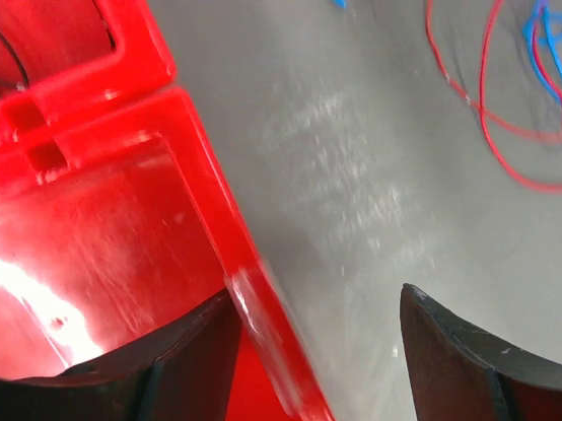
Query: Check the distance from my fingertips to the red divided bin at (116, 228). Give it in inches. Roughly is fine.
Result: 4
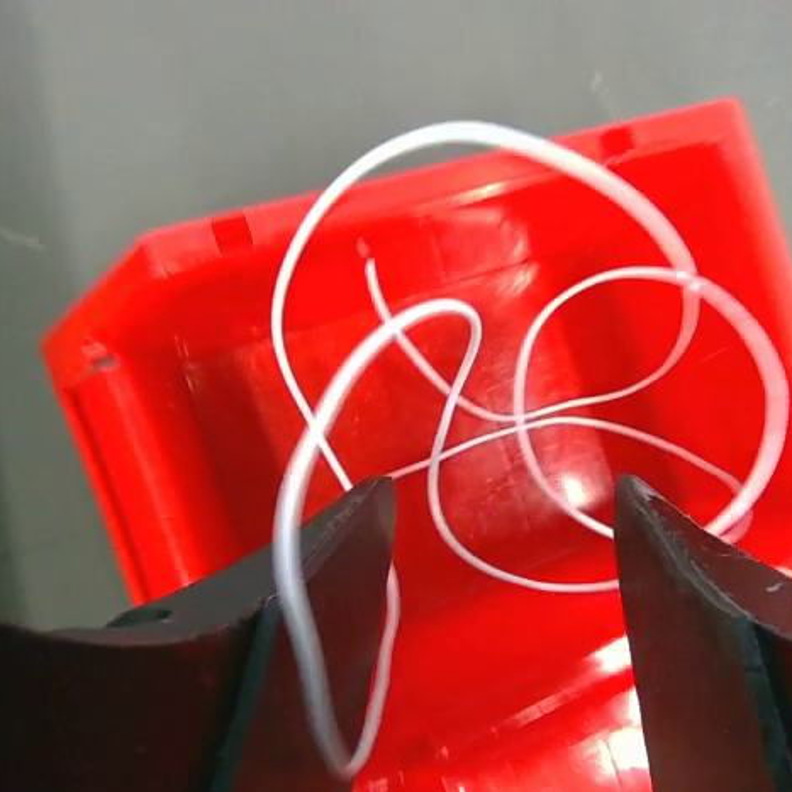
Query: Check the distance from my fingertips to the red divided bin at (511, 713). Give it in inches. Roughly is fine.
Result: 2
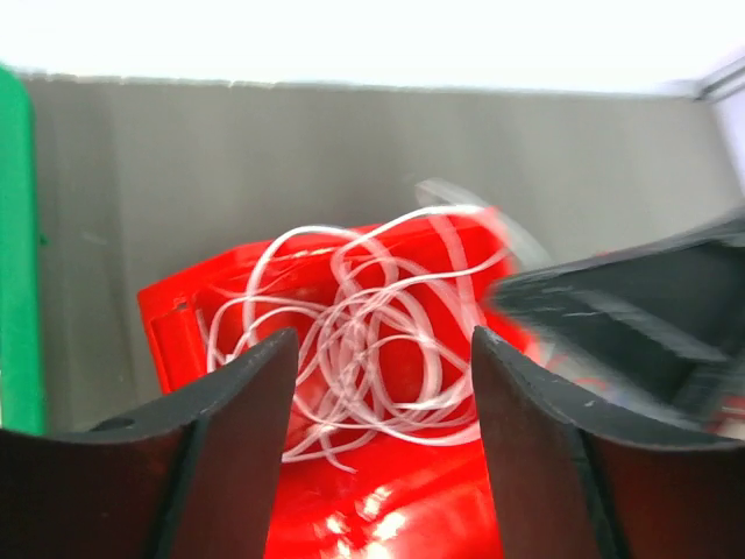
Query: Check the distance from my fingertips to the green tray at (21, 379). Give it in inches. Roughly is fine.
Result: 5
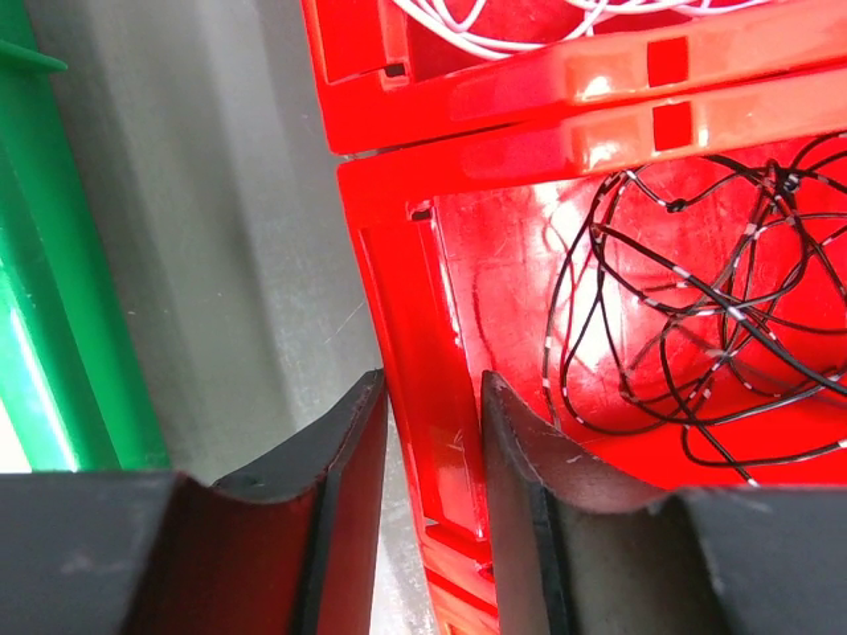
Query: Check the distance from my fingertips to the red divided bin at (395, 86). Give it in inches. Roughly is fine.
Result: 3
